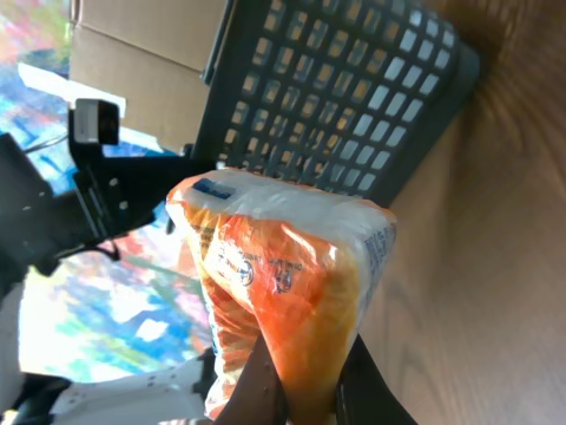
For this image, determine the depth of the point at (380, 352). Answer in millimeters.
442 mm.
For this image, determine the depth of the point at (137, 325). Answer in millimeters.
1390 mm.
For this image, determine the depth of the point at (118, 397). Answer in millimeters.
493 mm.
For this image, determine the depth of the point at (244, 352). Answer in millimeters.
100 mm.
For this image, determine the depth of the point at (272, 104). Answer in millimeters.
417 mm.
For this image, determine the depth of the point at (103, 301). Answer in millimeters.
1318 mm.
